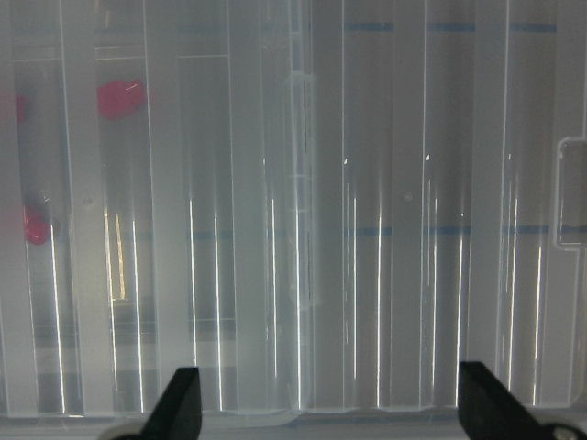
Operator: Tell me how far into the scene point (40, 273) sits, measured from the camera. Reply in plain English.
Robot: The image puts point (40, 273) at a depth of 19.5in.
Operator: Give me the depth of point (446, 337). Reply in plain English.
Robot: The image puts point (446, 337) at a depth of 21.0in.
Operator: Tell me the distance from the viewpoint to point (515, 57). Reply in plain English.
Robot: The camera is separated from point (515, 57) by 19.9in.
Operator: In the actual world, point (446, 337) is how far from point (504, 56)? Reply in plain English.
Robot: Point (446, 337) and point (504, 56) are 13.7in apart.
